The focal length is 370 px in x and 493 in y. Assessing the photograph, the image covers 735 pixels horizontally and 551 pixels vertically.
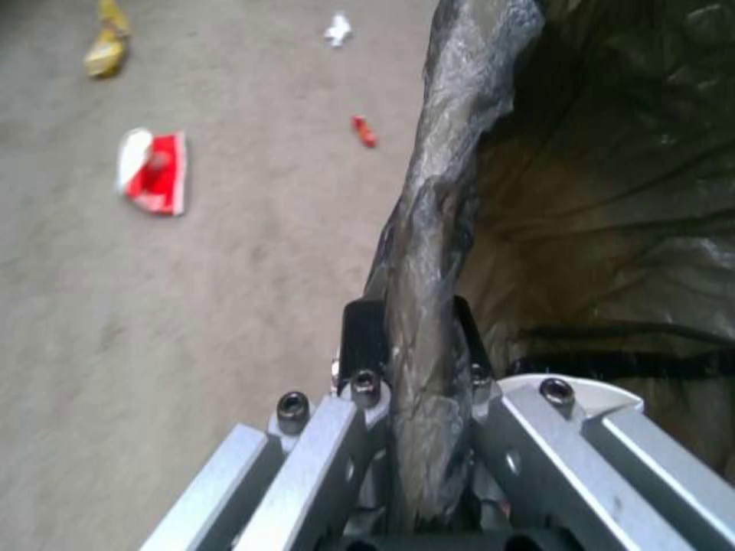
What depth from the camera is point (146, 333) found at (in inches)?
17.91

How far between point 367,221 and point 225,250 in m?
0.209

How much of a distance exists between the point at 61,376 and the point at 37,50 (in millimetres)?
719

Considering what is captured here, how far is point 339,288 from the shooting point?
1.652ft

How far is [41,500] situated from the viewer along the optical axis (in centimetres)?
35.9

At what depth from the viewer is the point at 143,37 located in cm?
86.3

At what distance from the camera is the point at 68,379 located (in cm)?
42.3

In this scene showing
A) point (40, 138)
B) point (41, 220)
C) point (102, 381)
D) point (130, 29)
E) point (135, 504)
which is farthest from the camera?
point (130, 29)

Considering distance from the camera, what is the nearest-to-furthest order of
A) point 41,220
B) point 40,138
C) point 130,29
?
point 41,220 → point 40,138 → point 130,29

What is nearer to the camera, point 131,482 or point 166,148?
point 131,482

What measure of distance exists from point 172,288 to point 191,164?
21.2 cm

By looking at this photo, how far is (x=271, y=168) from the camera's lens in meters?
0.631

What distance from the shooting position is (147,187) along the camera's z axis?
587mm

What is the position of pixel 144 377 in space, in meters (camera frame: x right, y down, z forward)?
(-0.253, 0.085, 0.425)

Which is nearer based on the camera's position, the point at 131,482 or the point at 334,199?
the point at 131,482

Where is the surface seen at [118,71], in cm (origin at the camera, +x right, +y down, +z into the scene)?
(-52.3, -33.0, 78.4)

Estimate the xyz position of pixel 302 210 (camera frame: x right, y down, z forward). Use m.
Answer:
(-0.096, -0.080, 0.578)

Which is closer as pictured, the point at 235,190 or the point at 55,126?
the point at 235,190

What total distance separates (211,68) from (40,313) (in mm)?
505

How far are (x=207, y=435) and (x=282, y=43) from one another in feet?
2.345

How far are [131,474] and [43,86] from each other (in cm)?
72.5

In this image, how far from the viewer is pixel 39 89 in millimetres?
750

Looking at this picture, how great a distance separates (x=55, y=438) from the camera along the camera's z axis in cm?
38.8
